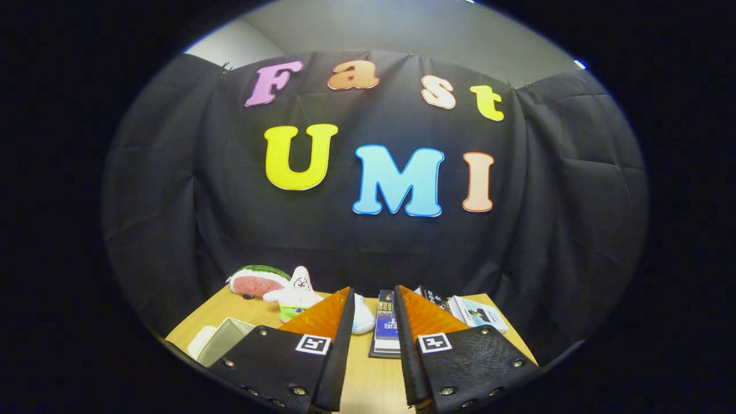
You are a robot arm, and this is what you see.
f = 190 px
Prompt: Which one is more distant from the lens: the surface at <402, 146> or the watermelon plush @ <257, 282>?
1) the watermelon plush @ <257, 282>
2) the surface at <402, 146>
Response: 2) the surface at <402, 146>

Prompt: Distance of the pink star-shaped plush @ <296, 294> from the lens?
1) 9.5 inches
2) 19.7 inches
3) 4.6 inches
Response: 2) 19.7 inches

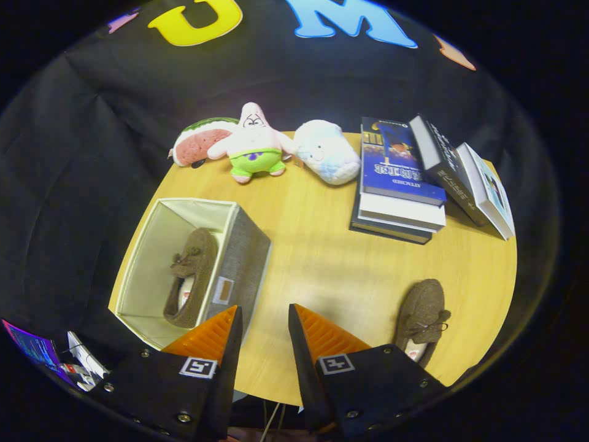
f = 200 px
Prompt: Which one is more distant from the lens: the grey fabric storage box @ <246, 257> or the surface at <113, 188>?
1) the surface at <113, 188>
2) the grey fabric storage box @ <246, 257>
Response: 1) the surface at <113, 188>

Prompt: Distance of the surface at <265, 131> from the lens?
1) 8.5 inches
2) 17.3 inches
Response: 2) 17.3 inches

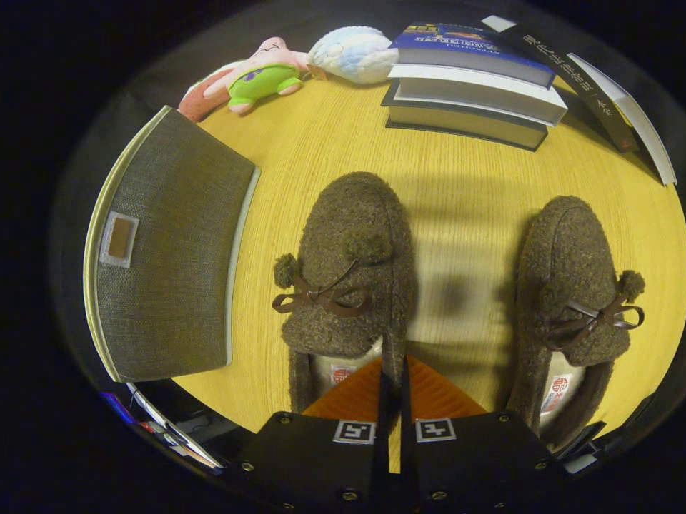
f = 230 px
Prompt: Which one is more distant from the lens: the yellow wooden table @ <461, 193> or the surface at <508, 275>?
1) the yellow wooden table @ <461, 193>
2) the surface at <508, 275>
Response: 1) the yellow wooden table @ <461, 193>

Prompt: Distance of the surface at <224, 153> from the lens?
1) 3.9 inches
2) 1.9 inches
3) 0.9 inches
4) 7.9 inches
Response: 4) 7.9 inches

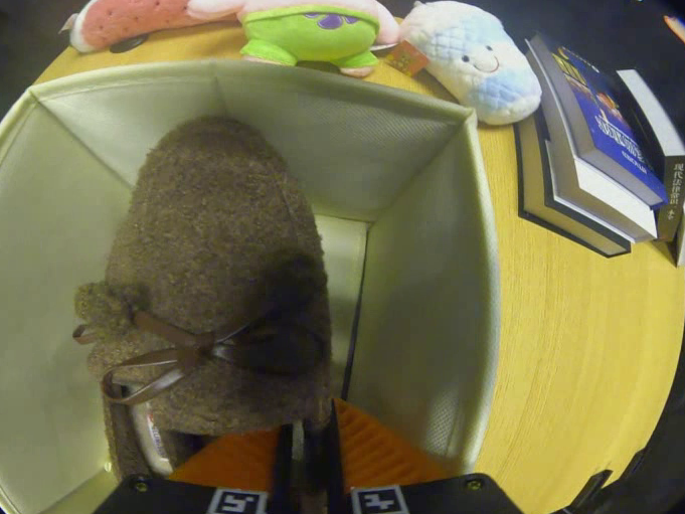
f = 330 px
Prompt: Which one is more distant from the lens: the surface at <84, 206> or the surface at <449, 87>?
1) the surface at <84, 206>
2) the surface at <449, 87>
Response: 2) the surface at <449, 87>

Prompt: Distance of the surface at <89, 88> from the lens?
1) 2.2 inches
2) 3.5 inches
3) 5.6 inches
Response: 2) 3.5 inches

